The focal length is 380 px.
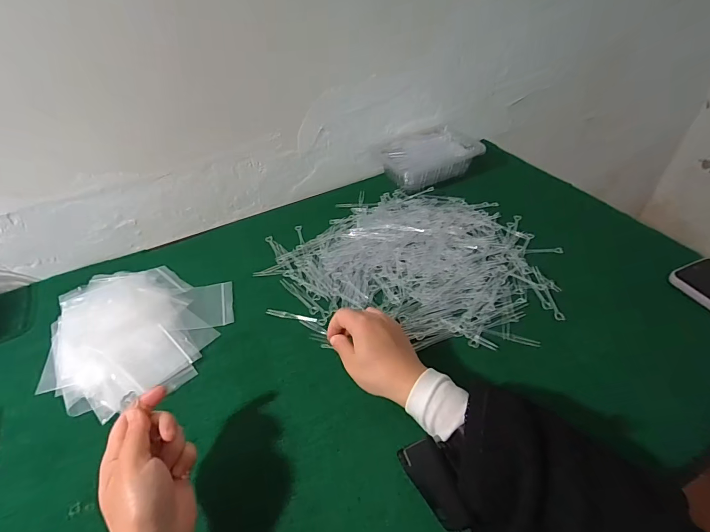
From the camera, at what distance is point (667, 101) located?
4.149ft

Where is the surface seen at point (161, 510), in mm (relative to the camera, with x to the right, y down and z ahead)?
(-142, 179, 272)

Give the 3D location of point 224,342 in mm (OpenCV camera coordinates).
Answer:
(-167, 98, 478)

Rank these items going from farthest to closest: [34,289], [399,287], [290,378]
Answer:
[34,289]
[399,287]
[290,378]

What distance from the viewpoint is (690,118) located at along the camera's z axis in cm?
118.3

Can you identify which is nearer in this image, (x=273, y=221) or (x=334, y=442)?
(x=334, y=442)

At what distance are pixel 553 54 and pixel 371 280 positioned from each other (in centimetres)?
58.3

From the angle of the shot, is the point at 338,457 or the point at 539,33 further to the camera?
the point at 539,33

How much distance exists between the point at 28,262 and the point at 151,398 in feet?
1.356

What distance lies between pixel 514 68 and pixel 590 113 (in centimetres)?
30.6

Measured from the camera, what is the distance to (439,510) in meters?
0.306

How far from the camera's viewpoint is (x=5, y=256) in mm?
544

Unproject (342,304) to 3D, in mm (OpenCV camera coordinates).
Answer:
(-16, 52, 509)

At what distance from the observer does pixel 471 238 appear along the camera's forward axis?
0.577 metres

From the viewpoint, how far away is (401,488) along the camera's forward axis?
34.5cm

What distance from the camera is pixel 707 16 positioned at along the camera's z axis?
113.7cm

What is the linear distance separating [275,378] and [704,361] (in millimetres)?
516

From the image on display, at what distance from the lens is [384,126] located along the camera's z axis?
704 mm

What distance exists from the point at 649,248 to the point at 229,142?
61.6 cm

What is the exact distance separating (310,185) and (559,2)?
517mm

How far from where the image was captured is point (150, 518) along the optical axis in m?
0.263

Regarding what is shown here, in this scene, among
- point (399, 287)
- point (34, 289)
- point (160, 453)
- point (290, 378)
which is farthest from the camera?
point (34, 289)

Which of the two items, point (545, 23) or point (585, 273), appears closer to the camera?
point (585, 273)
